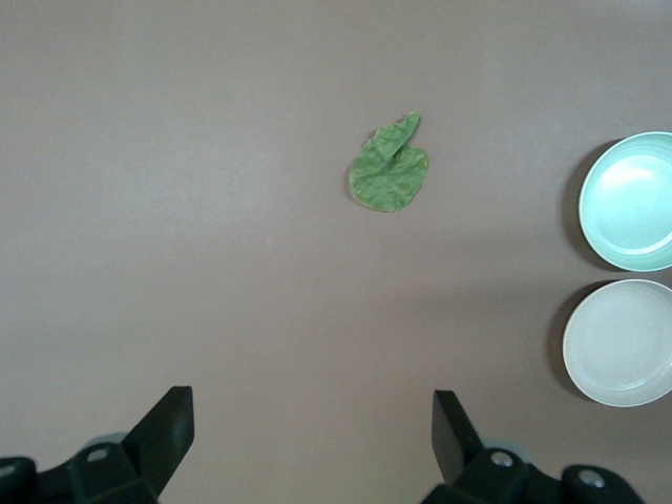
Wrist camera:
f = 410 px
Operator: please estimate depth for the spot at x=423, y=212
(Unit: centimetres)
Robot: I'd estimate 60.8 cm.
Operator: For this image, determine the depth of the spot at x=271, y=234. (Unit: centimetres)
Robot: Looks like 61.5 cm.
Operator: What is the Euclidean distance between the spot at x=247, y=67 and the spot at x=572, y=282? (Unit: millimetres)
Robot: Close to 582 mm.
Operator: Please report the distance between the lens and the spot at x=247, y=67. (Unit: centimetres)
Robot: Depth: 58.7 cm.
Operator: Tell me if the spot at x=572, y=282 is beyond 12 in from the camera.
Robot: yep
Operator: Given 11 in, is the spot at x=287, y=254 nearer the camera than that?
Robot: nope
